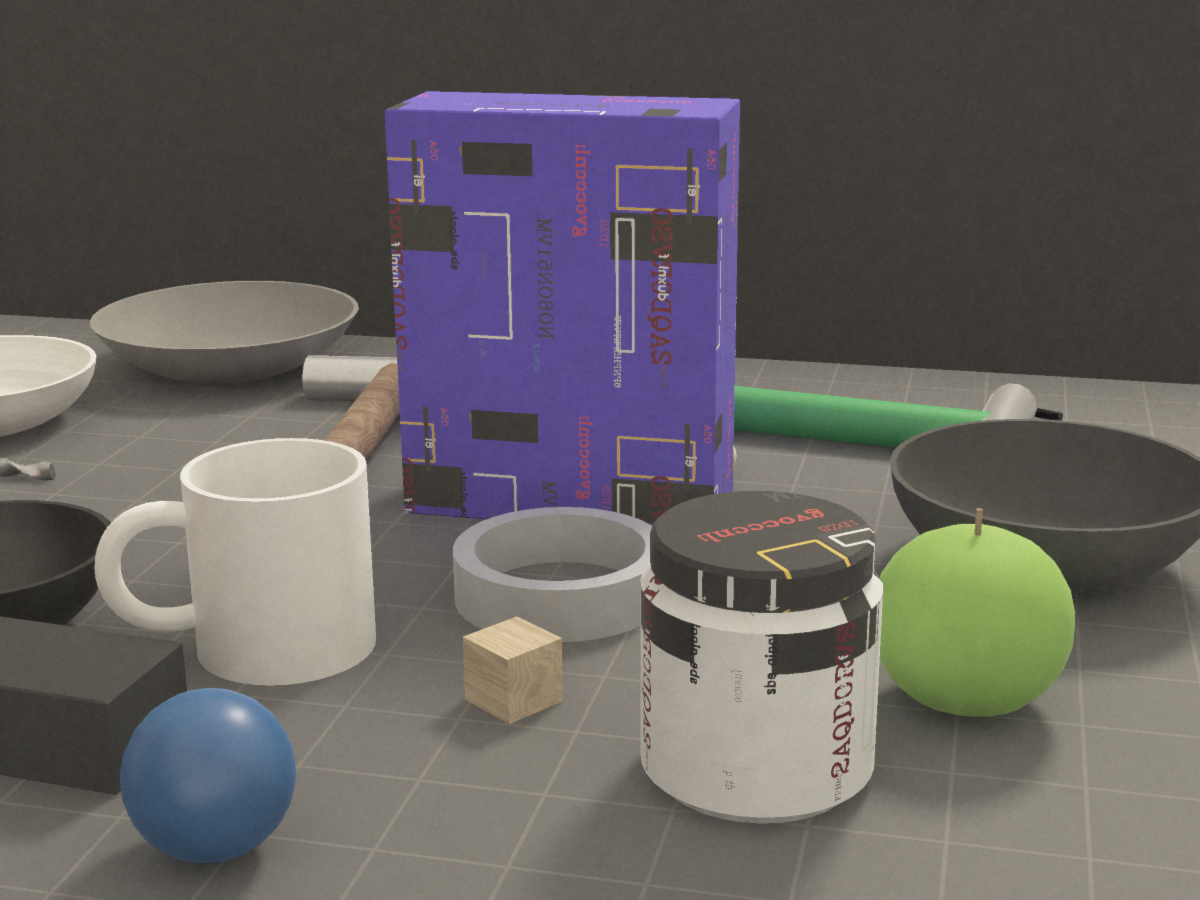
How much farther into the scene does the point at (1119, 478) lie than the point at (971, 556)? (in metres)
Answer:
0.195 metres
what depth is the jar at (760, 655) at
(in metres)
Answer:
0.565 metres
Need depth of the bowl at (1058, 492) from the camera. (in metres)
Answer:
0.843 metres
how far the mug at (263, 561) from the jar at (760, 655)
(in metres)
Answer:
0.215 metres
